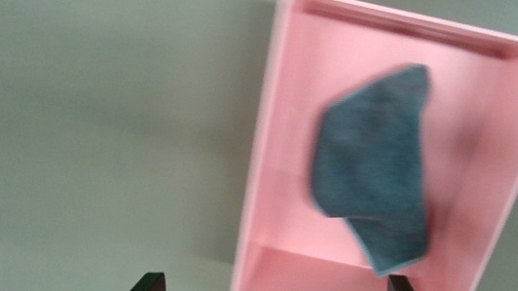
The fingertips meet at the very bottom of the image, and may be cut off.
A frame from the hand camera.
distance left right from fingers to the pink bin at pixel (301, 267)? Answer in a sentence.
With respect to the gripper tips, the lateral displacement of the pink bin is 0.009 m to the right.
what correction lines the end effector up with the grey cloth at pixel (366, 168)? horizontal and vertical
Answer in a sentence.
The in-plane displacement between the gripper axis and the grey cloth amounts to 0.083 m to the right and 0.004 m up.
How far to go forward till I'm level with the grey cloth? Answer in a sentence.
Only counting the approach direction, the grey cloth is forward of the fingertip plane by 0.264 m.
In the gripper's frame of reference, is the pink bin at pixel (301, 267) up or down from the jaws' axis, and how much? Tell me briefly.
You'd move 0.128 m down.
